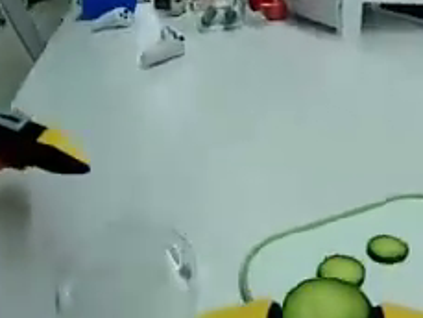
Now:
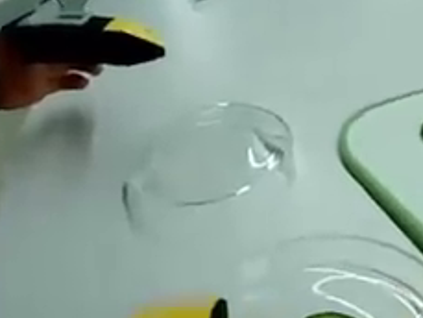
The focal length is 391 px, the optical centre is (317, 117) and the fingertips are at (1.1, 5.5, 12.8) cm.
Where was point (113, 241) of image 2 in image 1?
out of view
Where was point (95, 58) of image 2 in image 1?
[29, 161]
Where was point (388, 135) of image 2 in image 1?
[285, 275]
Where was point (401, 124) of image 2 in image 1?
[299, 262]
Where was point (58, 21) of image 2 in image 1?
out of view
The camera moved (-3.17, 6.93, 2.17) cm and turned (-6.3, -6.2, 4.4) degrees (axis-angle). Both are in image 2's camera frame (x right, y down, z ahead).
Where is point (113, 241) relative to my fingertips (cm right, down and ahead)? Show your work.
Match in image 1: out of view, so can't triangulate
Estimated depth: about 18.5 cm
Right of the camera: about -11.2 cm
Down from the camera: about 6.8 cm
Offset = (right, down, depth) - fingertips = (-11.2, 6.8, 18.5) - (1.1, 5.5, 12.8) = (-12.3, 1.3, 5.7) cm
Between the fingers? no
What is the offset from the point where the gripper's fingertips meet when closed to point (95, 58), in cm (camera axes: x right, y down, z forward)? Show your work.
Match in image 1: (29, 161)
Lens distortion: too large to triangulate
Estimated depth: about 23.4 cm
Right of the camera: about -15.2 cm
Down from the camera: about -4.1 cm
Offset = (right, down, depth) - fingertips = (-15.2, -4.1, 23.4) - (1.1, 5.5, 12.8) = (-16.3, -9.6, 10.6) cm
Between the fingers? no
